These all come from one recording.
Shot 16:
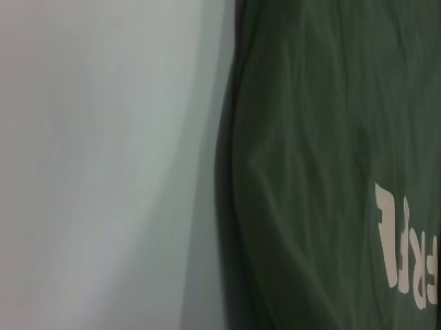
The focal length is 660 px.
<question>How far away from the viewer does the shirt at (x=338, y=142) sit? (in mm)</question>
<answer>284mm</answer>
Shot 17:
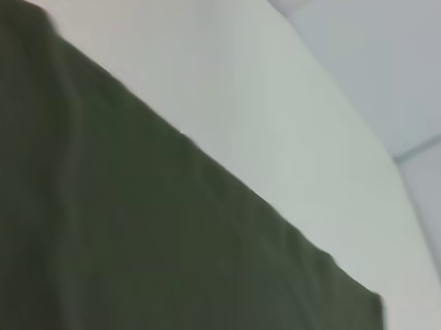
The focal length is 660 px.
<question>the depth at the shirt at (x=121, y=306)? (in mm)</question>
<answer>318mm</answer>
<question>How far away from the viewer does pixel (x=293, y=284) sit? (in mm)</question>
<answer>508mm</answer>
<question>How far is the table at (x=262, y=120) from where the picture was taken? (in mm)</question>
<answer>644mm</answer>
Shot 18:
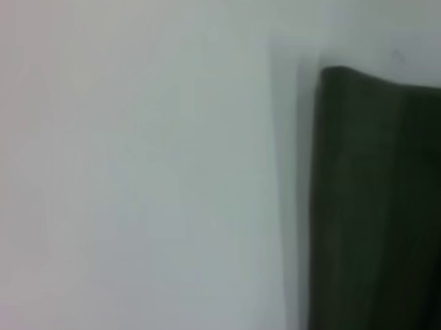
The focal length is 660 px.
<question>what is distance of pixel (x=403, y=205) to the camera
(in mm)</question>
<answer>203mm</answer>
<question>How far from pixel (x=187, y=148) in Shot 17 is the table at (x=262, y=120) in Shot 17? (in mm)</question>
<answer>196mm</answer>
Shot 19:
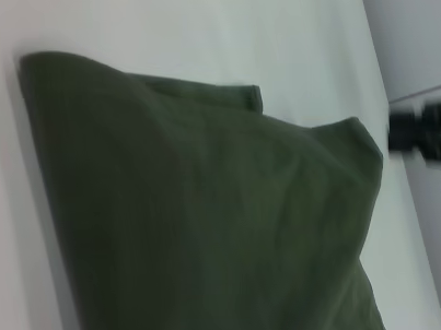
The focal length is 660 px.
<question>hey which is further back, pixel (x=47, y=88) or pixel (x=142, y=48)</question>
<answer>Pixel (x=142, y=48)</answer>
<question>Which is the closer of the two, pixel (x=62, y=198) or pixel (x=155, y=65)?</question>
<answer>Pixel (x=62, y=198)</answer>
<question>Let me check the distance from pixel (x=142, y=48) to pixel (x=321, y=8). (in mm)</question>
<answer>369mm</answer>
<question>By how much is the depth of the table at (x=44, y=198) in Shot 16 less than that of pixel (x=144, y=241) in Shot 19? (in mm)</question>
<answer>157mm</answer>
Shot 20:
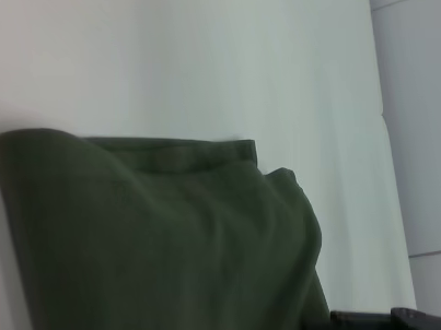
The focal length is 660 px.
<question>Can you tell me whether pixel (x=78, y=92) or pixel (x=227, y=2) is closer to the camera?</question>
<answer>Pixel (x=78, y=92)</answer>
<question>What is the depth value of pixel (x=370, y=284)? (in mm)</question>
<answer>687mm</answer>
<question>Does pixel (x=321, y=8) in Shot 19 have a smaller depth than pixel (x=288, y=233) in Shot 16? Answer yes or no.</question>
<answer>No</answer>
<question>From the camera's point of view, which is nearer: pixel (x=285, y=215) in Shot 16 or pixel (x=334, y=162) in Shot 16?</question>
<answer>Pixel (x=285, y=215) in Shot 16</answer>
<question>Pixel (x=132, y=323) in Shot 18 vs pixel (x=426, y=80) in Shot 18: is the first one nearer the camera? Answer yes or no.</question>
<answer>Yes</answer>
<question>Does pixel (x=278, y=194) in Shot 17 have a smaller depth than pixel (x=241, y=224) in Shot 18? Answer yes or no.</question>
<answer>No</answer>
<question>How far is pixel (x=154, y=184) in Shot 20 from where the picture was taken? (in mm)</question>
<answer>330mm</answer>
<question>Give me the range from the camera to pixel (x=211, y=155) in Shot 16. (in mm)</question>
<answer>206mm</answer>
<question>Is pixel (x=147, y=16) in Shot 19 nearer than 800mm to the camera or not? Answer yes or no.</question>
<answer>Yes</answer>
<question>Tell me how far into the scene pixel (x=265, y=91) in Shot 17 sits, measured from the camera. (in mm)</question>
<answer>701mm</answer>
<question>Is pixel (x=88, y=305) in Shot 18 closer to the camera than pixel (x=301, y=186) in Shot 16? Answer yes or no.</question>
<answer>Yes</answer>
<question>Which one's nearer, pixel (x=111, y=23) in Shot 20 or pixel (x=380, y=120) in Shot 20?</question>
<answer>Pixel (x=111, y=23) in Shot 20</answer>
